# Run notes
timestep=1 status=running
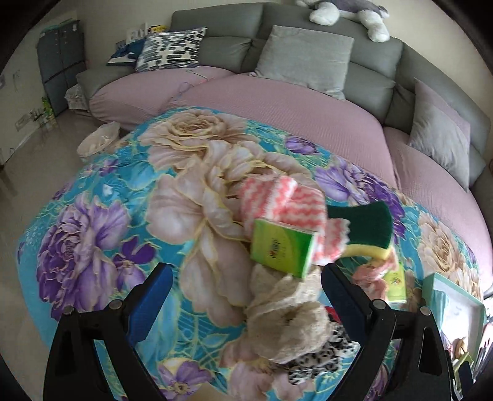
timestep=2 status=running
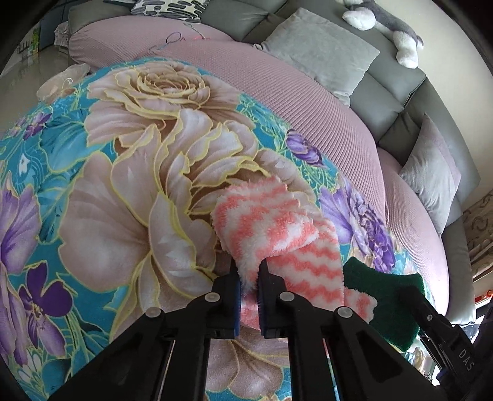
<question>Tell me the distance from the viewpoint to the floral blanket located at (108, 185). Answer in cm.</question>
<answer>12.3</answer>
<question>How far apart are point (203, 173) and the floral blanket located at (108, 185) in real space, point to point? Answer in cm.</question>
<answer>8.7</answer>
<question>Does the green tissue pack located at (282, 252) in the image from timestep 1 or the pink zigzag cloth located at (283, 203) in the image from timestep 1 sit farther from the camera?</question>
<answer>pink zigzag cloth</answer>
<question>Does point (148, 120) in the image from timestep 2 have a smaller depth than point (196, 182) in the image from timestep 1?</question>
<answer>Yes.</answer>
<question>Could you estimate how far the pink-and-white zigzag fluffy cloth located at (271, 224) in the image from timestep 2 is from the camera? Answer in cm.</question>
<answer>12.1</answer>
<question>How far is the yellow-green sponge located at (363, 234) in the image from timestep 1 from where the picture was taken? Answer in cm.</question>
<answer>17.5</answer>
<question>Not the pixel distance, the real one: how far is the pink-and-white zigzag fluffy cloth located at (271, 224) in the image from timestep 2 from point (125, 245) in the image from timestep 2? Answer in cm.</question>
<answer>10.6</answer>
